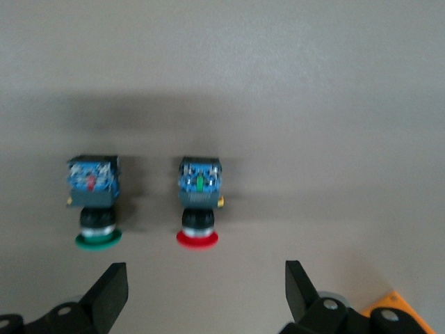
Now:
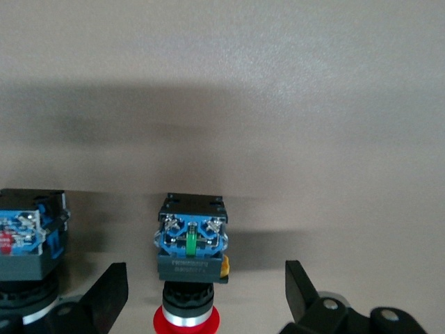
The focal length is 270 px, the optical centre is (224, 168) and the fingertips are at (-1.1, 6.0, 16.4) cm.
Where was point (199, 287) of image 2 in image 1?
[205, 212]
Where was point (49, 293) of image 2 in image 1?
[112, 218]
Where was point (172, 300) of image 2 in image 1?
[188, 221]
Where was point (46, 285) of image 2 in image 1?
[110, 213]
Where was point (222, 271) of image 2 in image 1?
[219, 202]
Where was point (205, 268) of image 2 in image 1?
[208, 199]
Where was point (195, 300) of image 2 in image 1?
[202, 220]
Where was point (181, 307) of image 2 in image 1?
[193, 225]
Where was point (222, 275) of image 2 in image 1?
[219, 205]
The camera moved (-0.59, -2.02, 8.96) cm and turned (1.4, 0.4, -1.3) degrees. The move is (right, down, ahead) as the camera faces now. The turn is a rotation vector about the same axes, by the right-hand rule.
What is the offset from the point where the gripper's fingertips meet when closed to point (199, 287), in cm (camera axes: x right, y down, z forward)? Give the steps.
In image 1: (205, 212)
Lens distortion: small
Corrected for the turn = (205, 212) rotated by (-1.4, -0.4, 1.3) degrees = (202, 218)
Disparity in y = 218 − 287 = -69 px
Pixels from centre = 218 − 168 = 50 px
Depth = (focal length × move down − pixels from centre × move ahead) ÷ disparity = (270 × (-2.02) − 50 × 8.96) ÷ (-69) = (-545.4 − 448) ÷ (-69) = -993.4 ÷ (-69) = 14.4 cm
Right of the camera = (x − centre x) × depth ÷ focal length = (199 − 224) × 14.4 ÷ 270 = -1.3 cm
Down from the camera = (y − centre y) × depth ÷ focal length = (287 − 168) × 14.4 ÷ 270 = 6.3 cm
Offset = (right, down, depth) − fingertips = (-1.3, 6.3, 14.4) − (-1.1, 6.0, 16.4) = (-0.2, 0.3, -2.0) cm
Between the fingers? yes
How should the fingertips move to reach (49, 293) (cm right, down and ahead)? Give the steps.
In image 1: (112, 218)
Lens distortion: small
Corrected for the turn = (112, 218) rotated by (-1.4, -0.4, 1.3) degrees = (108, 222)
Disparity in y = 222 − 293 = -71 px
Pixels from centre = 222 − 168 = 54 px
Depth = (focal length × move down − pixels from centre × move ahead) ÷ disparity = (270 × (-2.02) − 54 × 8.96) ÷ (-71) = (-545.4 − 483.84) ÷ (-71) = -1029.24 ÷ (-71) = 14.5 cm
Right of the camera = (x − centre x) × depth ÷ focal length = (49 − 224) × 14.5 ÷ 270 = -9.4 cm
Down from the camera = (y − centre y) × depth ÷ focal length = (293 − 168) × 14.5 ÷ 270 = 6.7 cm
Offset = (right, down, depth) − fingertips = (-9.4, 6.7, 14.5) − (-1.1, 6.0, 16.4) = (-8.3, 0.7, -1.9) cm
Between the fingers? no
